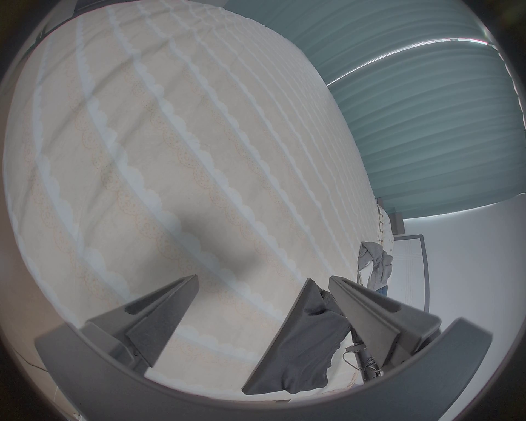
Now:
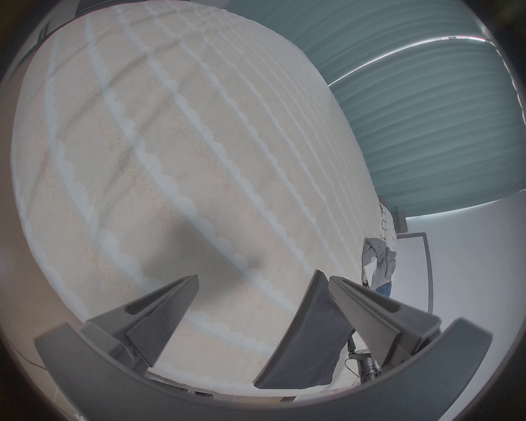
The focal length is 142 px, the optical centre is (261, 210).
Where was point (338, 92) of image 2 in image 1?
[337, 92]
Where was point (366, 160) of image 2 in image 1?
[364, 162]
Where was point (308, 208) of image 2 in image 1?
[301, 216]
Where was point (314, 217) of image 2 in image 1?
[308, 225]
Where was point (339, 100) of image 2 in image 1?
[338, 101]
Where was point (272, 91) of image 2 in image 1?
[266, 92]
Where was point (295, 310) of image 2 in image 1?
[286, 320]
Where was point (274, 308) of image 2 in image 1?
[264, 319]
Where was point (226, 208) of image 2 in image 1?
[213, 222]
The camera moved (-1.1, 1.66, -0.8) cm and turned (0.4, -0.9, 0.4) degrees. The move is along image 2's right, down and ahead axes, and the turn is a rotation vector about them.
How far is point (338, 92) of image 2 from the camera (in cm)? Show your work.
Match in image 1: (337, 92)
Lens distortion: too large to triangulate
Depth ≈ 96.7 cm
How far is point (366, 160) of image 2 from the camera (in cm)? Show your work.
Match in image 1: (364, 162)
Lens distortion: too large to triangulate
Depth ≈ 123.7 cm
